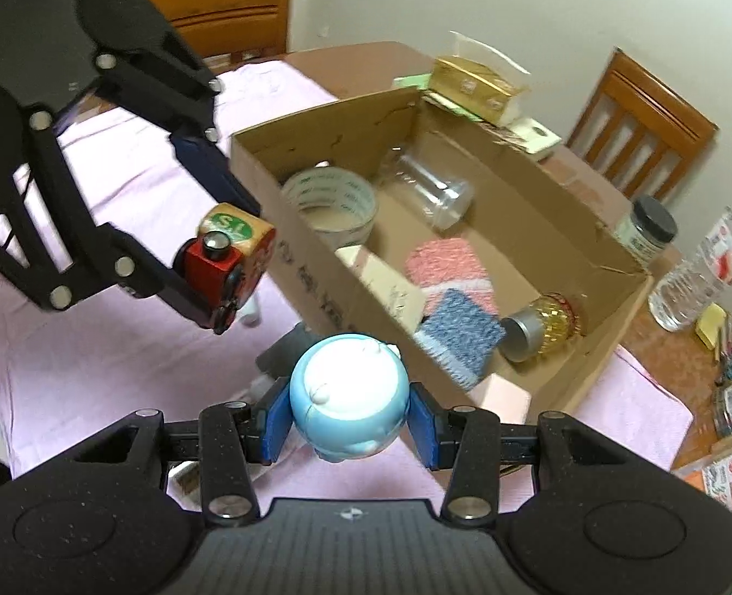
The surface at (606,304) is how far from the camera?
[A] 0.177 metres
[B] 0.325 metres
[B] 0.325 metres

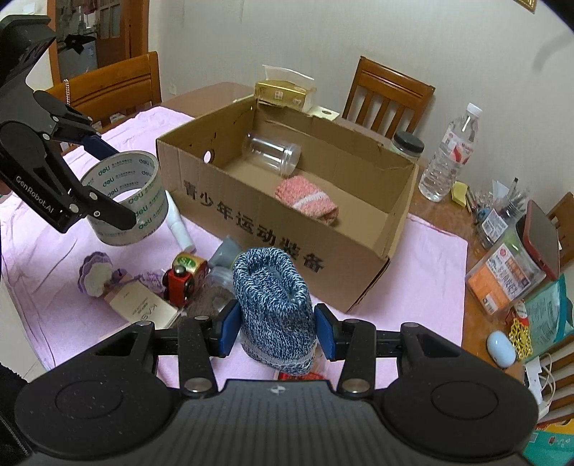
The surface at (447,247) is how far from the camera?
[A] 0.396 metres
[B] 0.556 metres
[A] 0.396 metres

